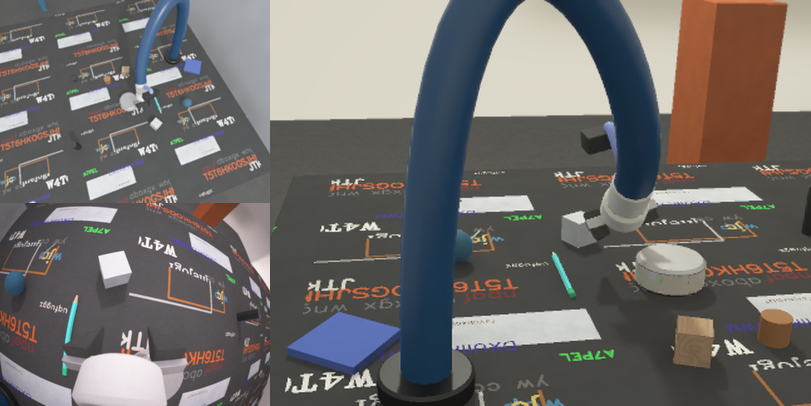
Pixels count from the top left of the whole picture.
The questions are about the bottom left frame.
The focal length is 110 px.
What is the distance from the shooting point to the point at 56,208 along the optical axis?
0.563 ft

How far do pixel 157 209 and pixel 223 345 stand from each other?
399 mm

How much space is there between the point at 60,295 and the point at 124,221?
7.82 inches

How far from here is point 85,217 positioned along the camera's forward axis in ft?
0.592

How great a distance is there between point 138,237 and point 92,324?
18.1 centimetres

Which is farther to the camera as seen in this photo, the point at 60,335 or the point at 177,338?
the point at 177,338

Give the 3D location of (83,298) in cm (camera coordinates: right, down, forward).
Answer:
(-7.5, -0.9, 15.1)

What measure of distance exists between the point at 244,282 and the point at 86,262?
0.511m

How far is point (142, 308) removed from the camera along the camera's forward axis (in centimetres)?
16.7

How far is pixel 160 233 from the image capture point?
209mm

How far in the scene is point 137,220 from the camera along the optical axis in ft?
0.672

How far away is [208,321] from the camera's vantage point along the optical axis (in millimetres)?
190

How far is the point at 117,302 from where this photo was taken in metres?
0.160

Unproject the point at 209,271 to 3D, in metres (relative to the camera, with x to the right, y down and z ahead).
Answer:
(0.182, -0.078, 0.220)

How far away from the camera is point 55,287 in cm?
14.3

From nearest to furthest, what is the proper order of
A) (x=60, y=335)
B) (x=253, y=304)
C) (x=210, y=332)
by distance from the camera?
(x=60, y=335)
(x=210, y=332)
(x=253, y=304)
